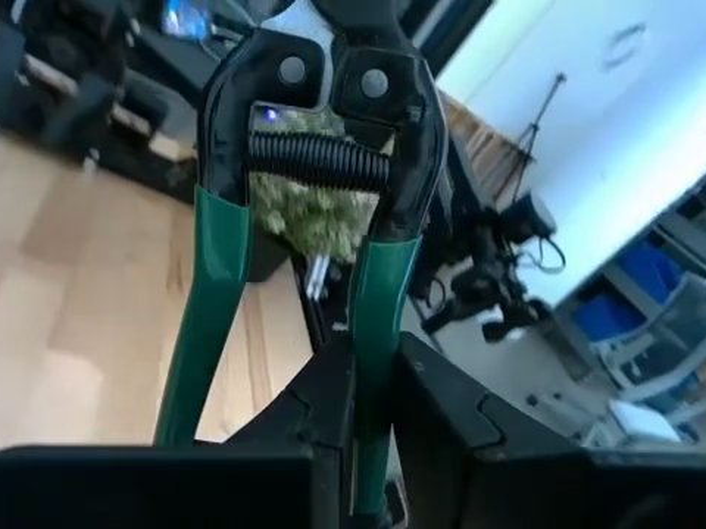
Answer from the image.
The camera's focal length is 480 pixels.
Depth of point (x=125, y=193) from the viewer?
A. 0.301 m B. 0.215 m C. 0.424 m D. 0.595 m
D
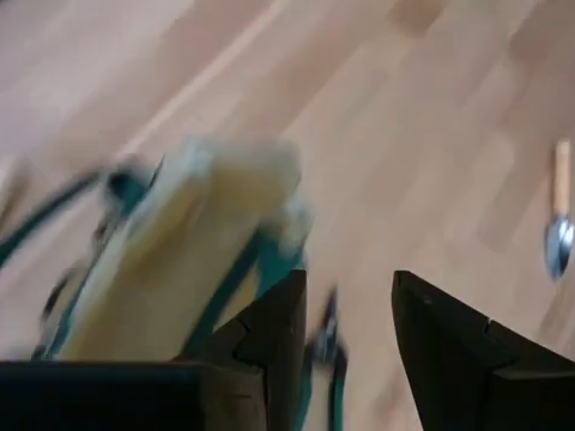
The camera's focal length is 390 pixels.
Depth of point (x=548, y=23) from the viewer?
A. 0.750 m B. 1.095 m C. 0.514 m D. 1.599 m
C
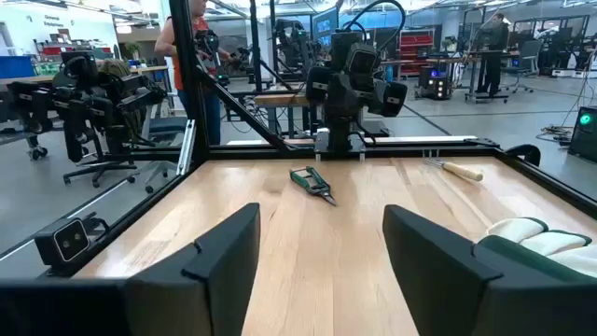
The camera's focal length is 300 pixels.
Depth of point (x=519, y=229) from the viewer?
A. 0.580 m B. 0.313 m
B
